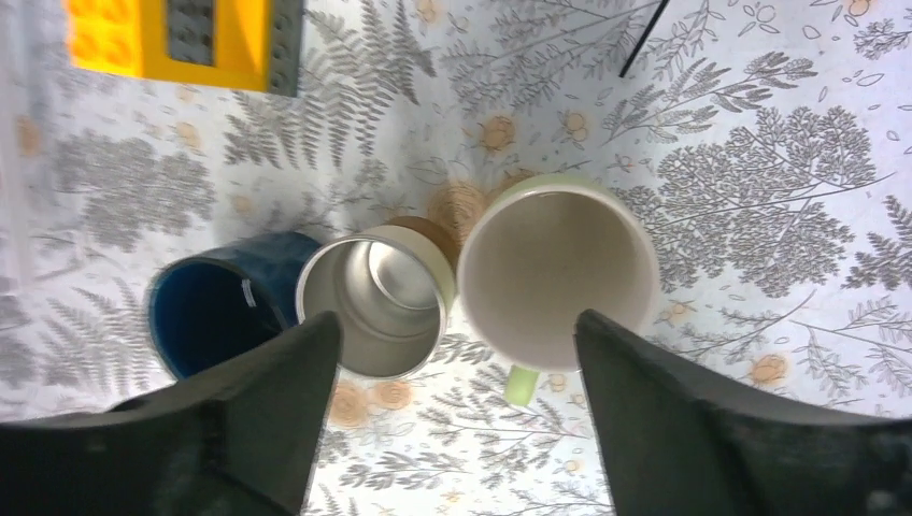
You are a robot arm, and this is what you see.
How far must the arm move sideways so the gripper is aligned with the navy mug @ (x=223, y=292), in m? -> Roughly 0.157 meters to the left for the navy mug @ (x=223, y=292).
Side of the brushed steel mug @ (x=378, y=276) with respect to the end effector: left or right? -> Confirmed: left.
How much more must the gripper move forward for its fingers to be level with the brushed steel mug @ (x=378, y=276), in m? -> Roughly 0.115 meters.
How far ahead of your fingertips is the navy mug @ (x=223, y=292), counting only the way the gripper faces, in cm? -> 10.0 centimeters more.
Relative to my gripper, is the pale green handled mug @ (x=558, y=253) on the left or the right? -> Pretty sure it's right.
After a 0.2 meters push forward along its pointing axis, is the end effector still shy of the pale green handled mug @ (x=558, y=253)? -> no
